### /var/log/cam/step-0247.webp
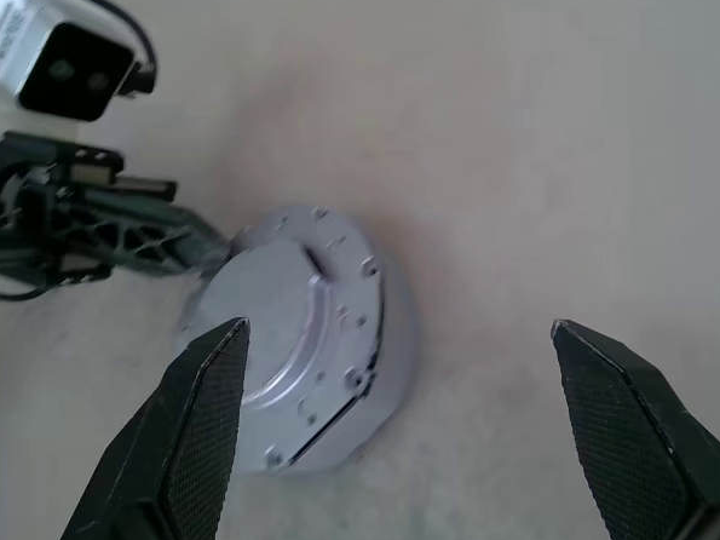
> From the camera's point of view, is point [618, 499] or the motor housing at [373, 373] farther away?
motor housing at [373, 373]
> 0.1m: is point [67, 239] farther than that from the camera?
Yes
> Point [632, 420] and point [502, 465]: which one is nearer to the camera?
point [632, 420]
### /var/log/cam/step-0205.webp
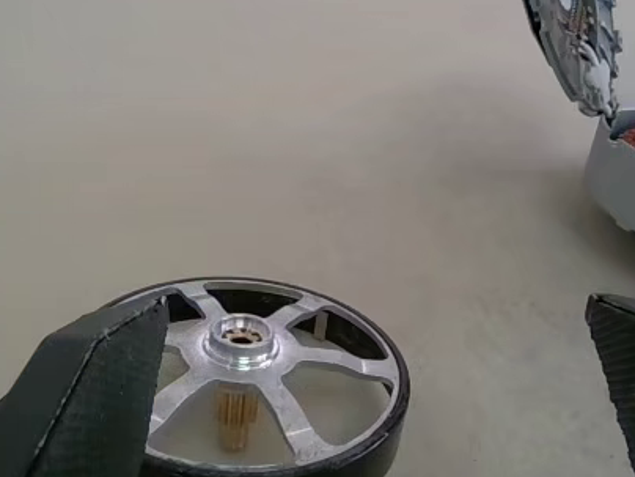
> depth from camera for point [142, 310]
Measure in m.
0.089
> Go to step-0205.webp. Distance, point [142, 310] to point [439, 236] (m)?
0.153
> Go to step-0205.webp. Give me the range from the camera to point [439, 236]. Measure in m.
0.226
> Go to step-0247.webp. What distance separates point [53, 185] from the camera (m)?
0.168
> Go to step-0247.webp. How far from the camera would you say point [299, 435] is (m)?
0.144
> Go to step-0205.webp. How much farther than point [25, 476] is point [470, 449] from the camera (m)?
0.103
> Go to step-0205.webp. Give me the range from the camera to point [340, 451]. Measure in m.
0.123
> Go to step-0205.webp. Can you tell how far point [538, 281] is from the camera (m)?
0.209
